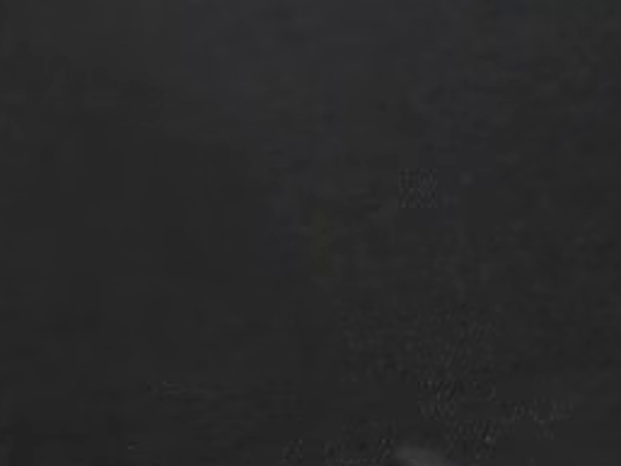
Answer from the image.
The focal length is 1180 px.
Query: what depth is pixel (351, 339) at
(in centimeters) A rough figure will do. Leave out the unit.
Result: 30
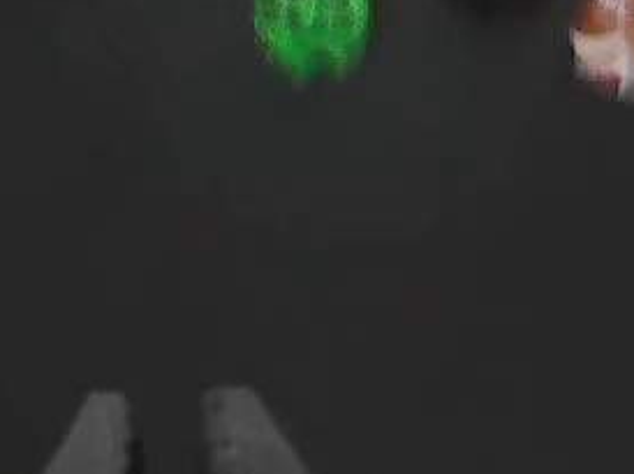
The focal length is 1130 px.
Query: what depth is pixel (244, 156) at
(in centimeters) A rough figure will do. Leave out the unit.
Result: 51
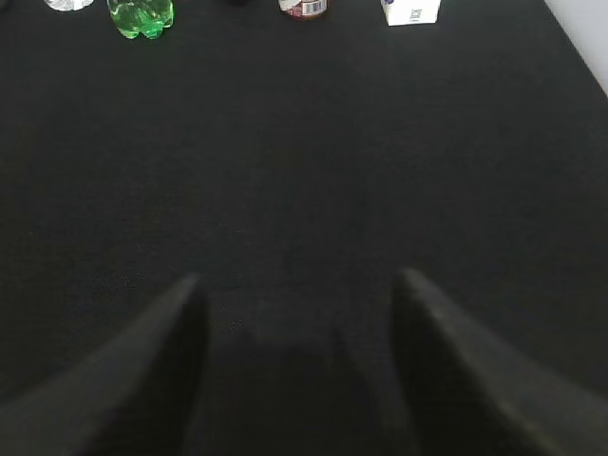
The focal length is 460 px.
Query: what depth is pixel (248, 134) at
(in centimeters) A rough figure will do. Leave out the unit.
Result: 36
